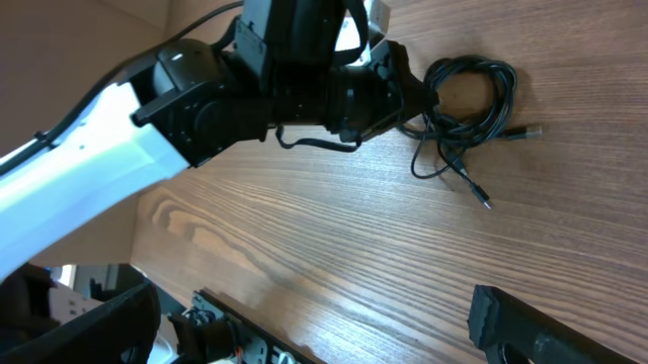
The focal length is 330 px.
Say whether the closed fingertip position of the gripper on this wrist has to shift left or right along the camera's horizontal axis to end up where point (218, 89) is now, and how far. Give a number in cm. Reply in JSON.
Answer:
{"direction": "left", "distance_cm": 6.6}

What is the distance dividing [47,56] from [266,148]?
62.2 cm

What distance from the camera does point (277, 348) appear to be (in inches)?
19.25

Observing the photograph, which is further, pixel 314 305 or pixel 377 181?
pixel 314 305

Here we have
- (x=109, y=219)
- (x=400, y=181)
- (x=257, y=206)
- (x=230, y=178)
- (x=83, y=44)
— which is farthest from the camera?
(x=109, y=219)

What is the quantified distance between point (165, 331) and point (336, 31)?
0.434m

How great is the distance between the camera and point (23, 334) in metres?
0.255

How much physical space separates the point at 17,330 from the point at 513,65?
503 millimetres

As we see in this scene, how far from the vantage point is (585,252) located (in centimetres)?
28.6

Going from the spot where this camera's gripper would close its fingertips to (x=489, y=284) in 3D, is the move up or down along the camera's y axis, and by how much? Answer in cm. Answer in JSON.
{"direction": "down", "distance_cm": 7.1}

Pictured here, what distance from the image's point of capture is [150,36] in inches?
35.89

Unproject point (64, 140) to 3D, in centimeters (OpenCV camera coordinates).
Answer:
(-16.6, -2.7, 21.0)

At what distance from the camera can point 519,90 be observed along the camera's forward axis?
0.331 metres

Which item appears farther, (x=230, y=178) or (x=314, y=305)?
(x=230, y=178)

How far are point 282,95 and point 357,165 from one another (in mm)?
218

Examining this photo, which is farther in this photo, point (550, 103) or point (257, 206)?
point (257, 206)

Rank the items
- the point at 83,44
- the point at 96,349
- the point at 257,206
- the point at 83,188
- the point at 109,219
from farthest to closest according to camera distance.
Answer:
the point at 109,219 > the point at 83,44 > the point at 257,206 > the point at 83,188 > the point at 96,349

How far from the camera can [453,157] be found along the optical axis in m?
0.368

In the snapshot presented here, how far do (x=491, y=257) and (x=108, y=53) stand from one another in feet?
3.219

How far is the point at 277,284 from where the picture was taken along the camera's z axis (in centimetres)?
53.3

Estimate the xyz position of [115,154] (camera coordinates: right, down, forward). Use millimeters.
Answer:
(-131, -17, 209)

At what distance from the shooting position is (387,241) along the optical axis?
0.413 metres

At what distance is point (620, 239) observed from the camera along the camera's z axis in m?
0.272

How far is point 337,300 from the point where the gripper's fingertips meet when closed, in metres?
0.382

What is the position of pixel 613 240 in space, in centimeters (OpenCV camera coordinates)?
(24.8, 5.0, 27.5)

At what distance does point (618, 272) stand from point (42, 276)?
1.684 feet

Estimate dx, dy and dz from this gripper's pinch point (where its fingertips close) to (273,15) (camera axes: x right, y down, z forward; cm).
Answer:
(-3.1, -14.5, 12.3)
